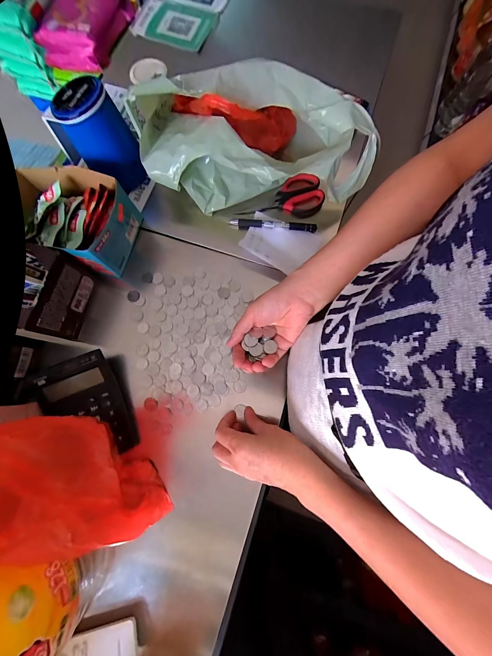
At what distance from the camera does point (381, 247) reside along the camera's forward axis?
281mm

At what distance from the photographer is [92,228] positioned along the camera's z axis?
35.2 centimetres

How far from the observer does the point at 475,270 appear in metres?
0.12

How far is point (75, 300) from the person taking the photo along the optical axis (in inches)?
14.19

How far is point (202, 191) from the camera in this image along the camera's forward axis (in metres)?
0.41

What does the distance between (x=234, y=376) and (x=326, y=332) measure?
163mm

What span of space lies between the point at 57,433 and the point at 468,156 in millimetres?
413

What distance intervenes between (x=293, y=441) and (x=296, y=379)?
0.07 meters

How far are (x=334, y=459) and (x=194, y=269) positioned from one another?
1.041ft

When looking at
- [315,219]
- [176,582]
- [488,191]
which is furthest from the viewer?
[176,582]

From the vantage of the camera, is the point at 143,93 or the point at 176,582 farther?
the point at 176,582

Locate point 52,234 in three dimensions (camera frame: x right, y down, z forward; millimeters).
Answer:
(-274, -132, 361)

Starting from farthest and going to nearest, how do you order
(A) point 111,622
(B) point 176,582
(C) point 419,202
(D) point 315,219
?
(B) point 176,582, (D) point 315,219, (A) point 111,622, (C) point 419,202

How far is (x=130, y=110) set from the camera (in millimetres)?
352

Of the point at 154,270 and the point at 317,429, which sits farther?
the point at 154,270

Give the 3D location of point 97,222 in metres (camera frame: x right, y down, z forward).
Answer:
(-0.205, -0.146, 0.352)

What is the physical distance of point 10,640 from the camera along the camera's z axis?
7.42 inches

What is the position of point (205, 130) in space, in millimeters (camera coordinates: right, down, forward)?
(-53, -258, 334)

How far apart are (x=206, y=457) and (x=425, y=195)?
0.73 metres

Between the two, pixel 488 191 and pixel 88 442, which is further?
pixel 88 442

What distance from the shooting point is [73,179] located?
0.37 metres

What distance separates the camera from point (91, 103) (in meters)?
0.33

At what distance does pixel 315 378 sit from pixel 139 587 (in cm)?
59.3
